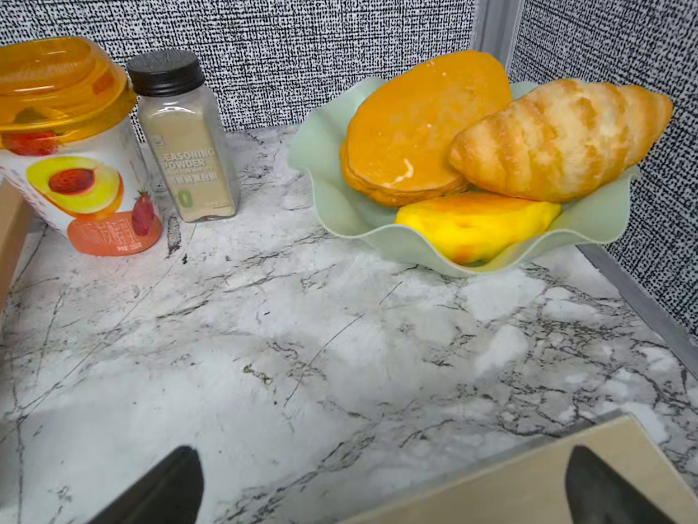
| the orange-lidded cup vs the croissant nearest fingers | the croissant |
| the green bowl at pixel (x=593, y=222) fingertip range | 18.7 cm |
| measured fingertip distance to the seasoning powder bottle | 24.5 cm |
